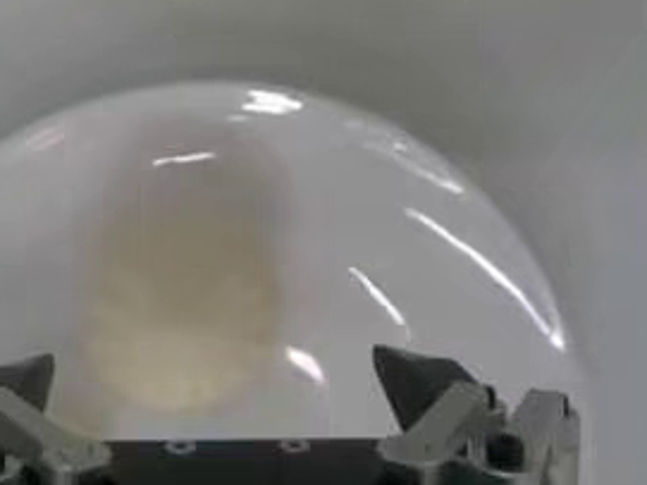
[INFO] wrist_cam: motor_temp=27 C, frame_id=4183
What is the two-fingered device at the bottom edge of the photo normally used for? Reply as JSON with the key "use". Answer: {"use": "gripping and picking up objects"}
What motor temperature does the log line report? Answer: 27 C
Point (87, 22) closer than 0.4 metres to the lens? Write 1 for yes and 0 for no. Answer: 1
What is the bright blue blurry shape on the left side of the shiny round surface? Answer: The blurry shape there is not blue but a pale yellowish-beige, and it's too blurred to say for sure what it is.
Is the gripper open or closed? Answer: Open
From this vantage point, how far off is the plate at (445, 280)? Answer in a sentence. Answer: From the viewpoint of this photo, the plate at (445, 280) is 0.344 metres away.
